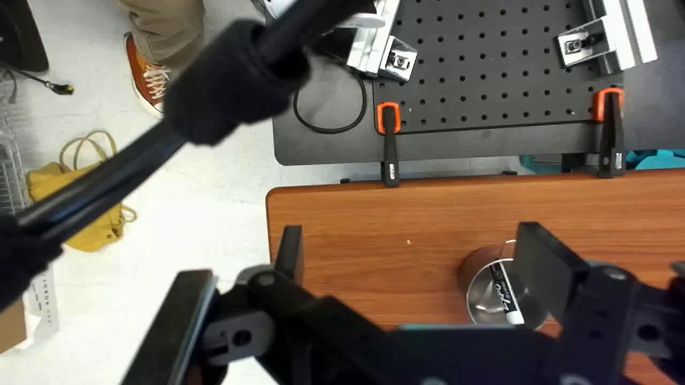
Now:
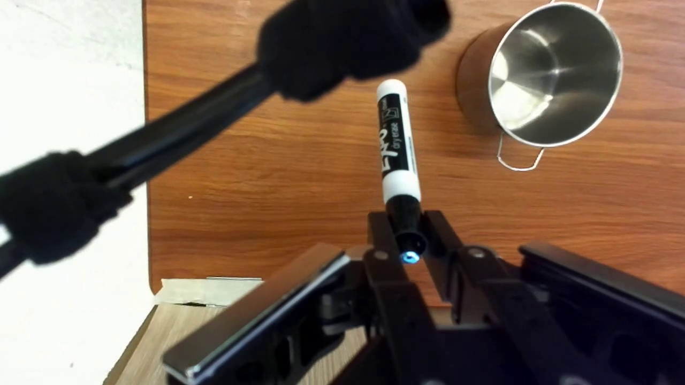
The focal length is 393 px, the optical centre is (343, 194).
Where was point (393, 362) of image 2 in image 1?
on the gripper
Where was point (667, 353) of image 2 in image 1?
on the gripper
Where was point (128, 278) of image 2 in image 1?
out of view
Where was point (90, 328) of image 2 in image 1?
out of view
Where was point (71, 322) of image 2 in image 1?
out of view
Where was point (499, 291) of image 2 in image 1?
on the gripper
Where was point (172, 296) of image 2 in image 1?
out of view
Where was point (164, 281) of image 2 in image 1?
out of view
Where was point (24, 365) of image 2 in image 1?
out of view
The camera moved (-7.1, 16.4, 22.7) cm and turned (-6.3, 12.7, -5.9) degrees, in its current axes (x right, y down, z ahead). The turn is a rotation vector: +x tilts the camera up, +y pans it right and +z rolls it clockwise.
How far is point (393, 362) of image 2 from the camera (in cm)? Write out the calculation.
Match in image 1: it moves with the camera, so can't triangulate
Depth by eye ≈ 8.3 cm
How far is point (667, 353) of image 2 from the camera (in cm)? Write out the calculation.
Match in image 1: it moves with the camera, so can't triangulate
Depth by eye ≈ 9.1 cm
